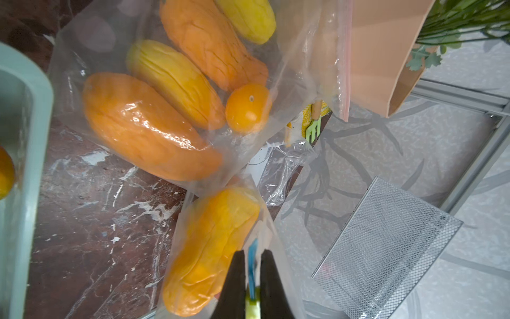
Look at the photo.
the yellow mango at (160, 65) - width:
4.3 cm
